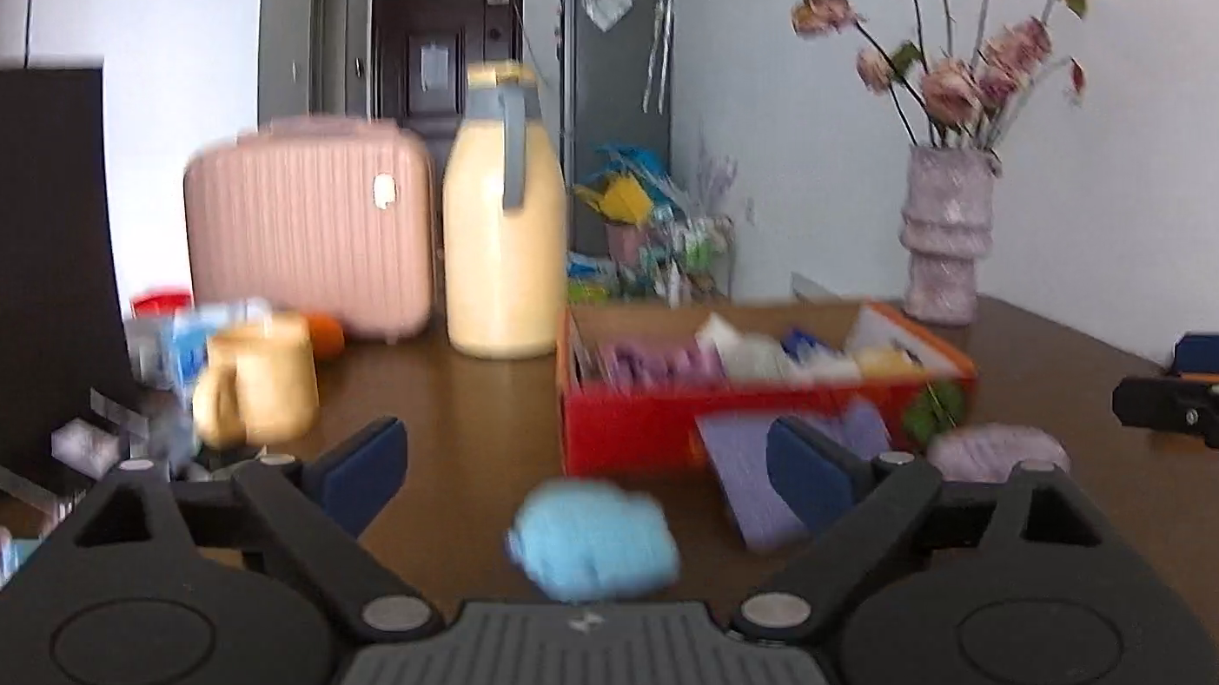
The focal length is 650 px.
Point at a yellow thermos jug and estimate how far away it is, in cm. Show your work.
Pixel: (503, 227)
Endpoints: (441, 212), (566, 208)
Apparent size = sqrt((566 - 441)^2 + (212 - 208)^2) = 125 px
Real size ≈ 13.7 cm
Depth = focal length * real size / apparent size = 650 * 13.7 / 125 = 71.2 cm
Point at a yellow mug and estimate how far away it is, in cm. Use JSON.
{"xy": [255, 385], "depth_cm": 47.2}
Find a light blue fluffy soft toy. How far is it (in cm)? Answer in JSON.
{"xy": [594, 543], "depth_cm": 31.9}
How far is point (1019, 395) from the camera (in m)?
0.547
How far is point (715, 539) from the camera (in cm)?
37.0
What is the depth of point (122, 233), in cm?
259.7
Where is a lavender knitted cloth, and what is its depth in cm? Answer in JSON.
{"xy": [746, 470], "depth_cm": 38.3}
